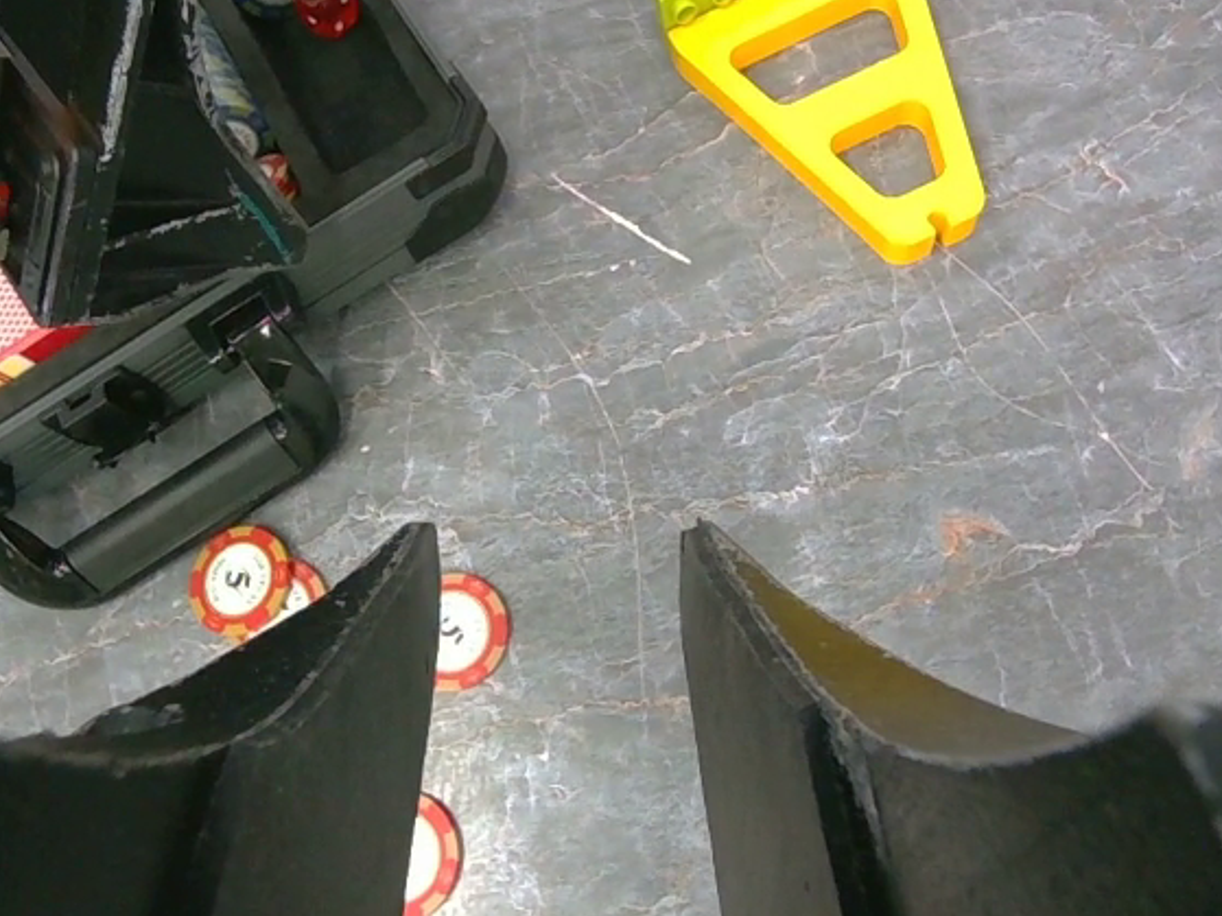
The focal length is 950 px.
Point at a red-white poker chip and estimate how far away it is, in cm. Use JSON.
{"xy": [473, 611], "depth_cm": 32.2}
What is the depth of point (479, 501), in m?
0.337
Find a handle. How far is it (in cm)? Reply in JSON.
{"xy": [254, 464], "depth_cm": 33.7}
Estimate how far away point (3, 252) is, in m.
0.225
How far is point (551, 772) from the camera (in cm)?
30.3
